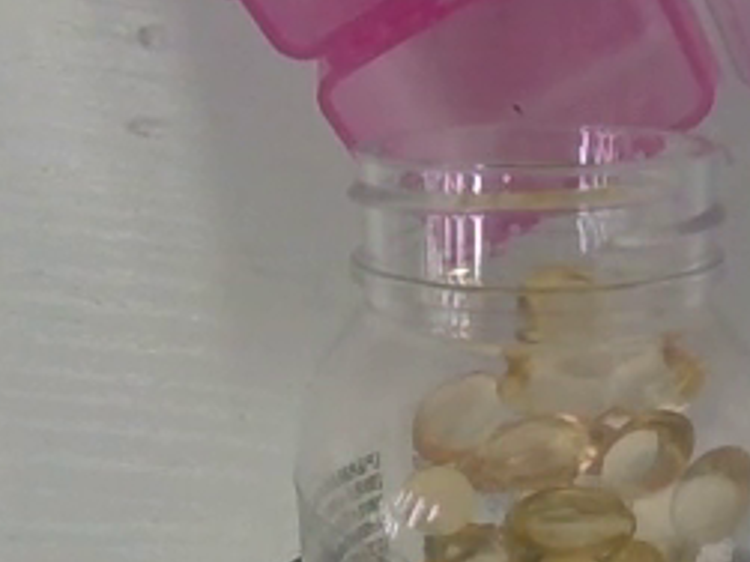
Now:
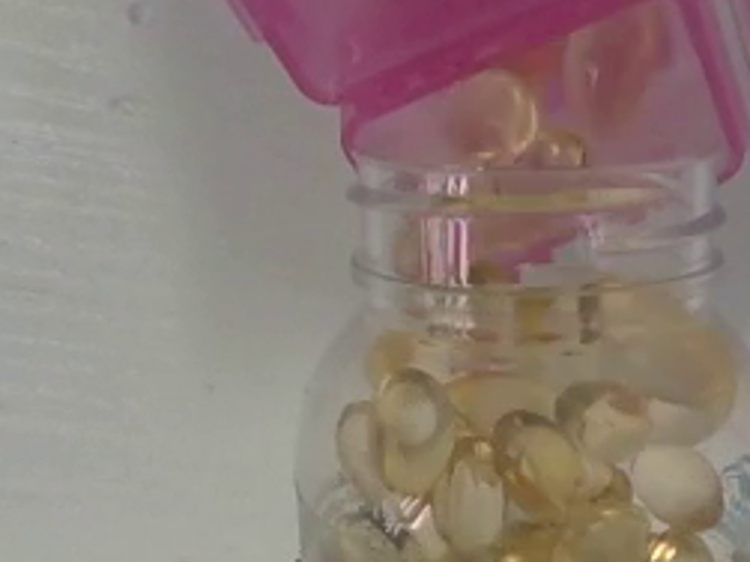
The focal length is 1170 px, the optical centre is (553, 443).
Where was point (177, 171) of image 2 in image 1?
[194, 188]
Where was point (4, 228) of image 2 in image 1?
[39, 258]
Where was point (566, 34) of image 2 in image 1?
out of view
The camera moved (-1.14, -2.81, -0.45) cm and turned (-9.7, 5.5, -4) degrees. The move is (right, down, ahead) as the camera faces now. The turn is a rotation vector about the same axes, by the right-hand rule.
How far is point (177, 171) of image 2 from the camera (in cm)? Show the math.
In image 1: (194, 188)
Lens distortion: small
With the camera's turn undone = (194, 188) rotated by (9.7, -5.5, 4) degrees = (70, -75)
Disparity in y = -75 - 171 = -246 px
Pixels from centre = -75 - 443 = -518 px
Depth = (focal length * move down - pixels from centre * move ahead) / disparity = (1170 * (-2.81) - (-518) * (-0.45)) / (-246) = (-3287.7 - 233.1) / (-246) = -3520.8 / (-246) = 14.3 cm
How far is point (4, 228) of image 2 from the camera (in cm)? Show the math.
In image 1: (39, 258)
Lens distortion: small
With the camera's turn undone = (39, 258) rotated by (9.7, -5.5, 4) degrees = (-107, -12)
Disparity in y = -12 - 228 = -240 px
Pixels from centre = -12 - 443 = -455 px
Depth = (focal length * move down - pixels from centre * move ahead) / disparity = (1170 * (-2.81) - (-455) * (-0.45)) / (-240) = (-3287.7 - 204.75) / (-240) = -3492.45 / (-240) = 14.6 cm
